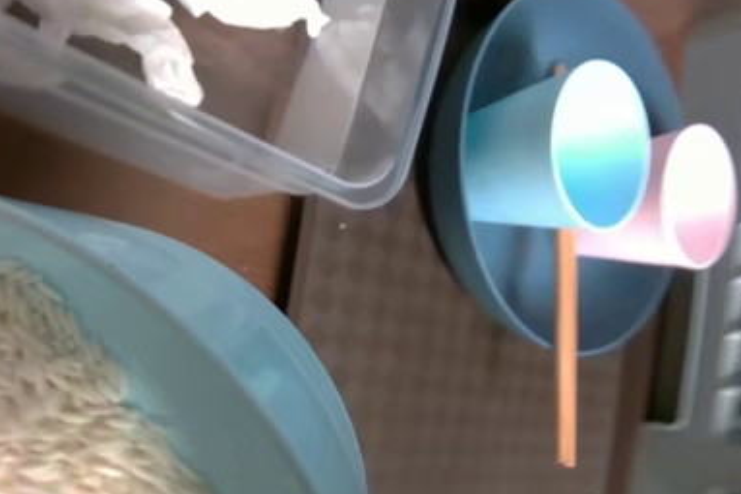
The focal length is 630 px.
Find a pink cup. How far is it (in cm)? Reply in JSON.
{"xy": [676, 233], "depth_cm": 35.2}
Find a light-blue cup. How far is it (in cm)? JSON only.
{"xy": [552, 167], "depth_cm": 26.7}
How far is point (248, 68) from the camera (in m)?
0.277
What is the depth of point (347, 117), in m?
0.236
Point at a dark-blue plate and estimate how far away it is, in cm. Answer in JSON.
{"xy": [565, 24], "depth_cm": 35.5}
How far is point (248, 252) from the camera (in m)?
0.283
